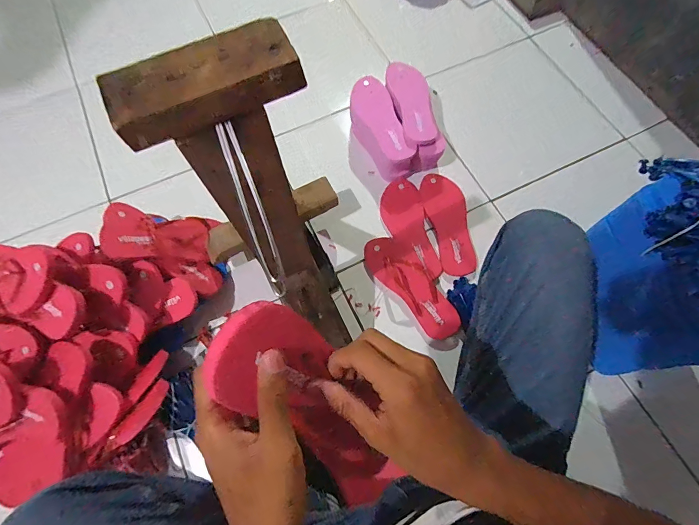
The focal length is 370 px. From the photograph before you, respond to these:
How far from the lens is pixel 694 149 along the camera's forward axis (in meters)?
0.876

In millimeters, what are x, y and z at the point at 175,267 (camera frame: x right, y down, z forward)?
(-325, 10, 685)

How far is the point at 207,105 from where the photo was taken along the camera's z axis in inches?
10.00

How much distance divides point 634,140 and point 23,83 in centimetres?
165.3

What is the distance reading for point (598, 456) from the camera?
2.171 ft

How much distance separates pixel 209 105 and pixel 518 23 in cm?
108.6

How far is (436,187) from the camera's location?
83.2 cm

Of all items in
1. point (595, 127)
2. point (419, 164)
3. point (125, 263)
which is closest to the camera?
point (125, 263)

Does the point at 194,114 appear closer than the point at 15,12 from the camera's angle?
Yes

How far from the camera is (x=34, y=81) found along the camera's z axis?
3.522ft

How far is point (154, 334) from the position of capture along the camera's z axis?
65.0 centimetres

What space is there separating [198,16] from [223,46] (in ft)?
3.649

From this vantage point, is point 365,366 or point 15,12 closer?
point 365,366

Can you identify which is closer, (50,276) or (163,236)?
(50,276)

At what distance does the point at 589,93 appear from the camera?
924 millimetres

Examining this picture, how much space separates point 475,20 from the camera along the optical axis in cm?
106.2

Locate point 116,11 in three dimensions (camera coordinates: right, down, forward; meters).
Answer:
(-0.677, -0.727, 1.065)

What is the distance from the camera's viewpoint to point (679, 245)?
50.1 centimetres

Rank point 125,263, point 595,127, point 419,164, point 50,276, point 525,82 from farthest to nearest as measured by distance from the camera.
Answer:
point 525,82 → point 595,127 → point 419,164 → point 125,263 → point 50,276

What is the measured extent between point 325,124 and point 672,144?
2.827 feet

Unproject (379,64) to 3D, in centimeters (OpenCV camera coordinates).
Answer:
(8.1, -53.6, 99.5)

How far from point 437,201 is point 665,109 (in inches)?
24.48

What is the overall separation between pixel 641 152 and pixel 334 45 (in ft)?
2.732
